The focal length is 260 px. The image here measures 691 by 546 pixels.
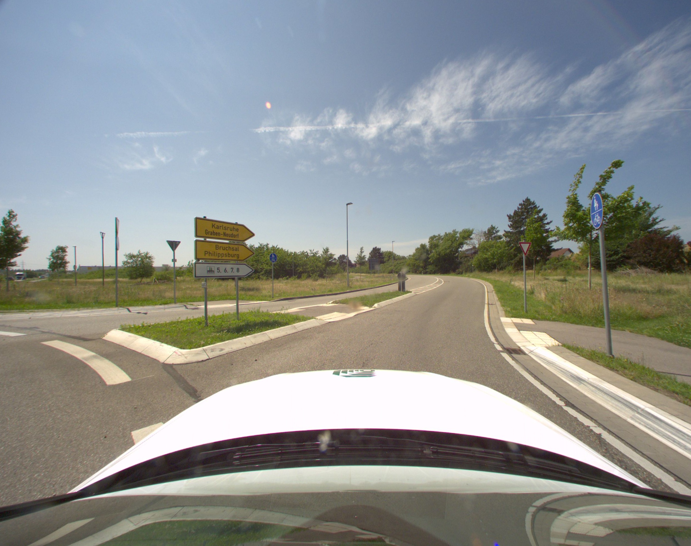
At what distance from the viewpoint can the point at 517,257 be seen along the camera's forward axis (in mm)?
47918

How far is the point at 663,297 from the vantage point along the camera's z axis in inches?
413

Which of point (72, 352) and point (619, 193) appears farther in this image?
point (619, 193)

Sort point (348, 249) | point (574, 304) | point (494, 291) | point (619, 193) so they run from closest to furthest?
1. point (574, 304)
2. point (619, 193)
3. point (494, 291)
4. point (348, 249)

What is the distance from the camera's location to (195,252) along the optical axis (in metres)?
6.44

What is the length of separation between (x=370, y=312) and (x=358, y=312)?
25.4 inches

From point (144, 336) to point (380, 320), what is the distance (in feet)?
20.5

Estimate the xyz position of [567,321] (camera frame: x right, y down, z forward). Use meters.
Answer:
(6.87, 1.58, 8.18)

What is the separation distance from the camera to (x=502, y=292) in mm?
17234

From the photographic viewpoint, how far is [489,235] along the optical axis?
6353cm

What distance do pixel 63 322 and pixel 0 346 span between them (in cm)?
372

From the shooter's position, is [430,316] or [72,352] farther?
[430,316]

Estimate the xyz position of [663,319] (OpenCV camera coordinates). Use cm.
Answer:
(867, 130, 715)

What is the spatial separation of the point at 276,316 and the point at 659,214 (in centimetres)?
5064

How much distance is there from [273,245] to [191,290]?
4786cm

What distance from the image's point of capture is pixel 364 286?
27458 millimetres

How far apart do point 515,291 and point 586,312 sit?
885cm

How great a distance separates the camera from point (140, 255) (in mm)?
62622

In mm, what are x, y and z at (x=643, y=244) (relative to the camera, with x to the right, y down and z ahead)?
(33717, -3096, 29786)

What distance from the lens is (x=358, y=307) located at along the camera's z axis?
11.5m

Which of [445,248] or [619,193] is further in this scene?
[445,248]

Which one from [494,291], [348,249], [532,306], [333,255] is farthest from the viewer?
[333,255]

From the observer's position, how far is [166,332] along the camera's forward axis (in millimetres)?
5954
